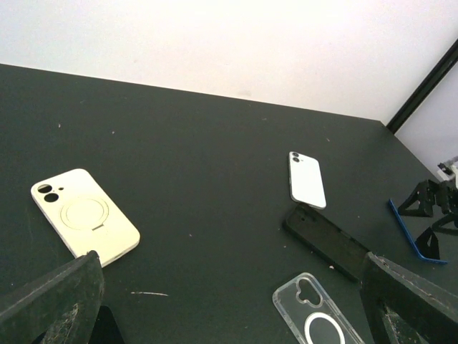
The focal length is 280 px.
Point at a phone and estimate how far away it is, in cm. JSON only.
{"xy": [88, 221], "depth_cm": 35.4}
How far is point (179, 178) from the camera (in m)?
0.469
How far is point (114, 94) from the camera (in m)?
0.581
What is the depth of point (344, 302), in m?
0.397
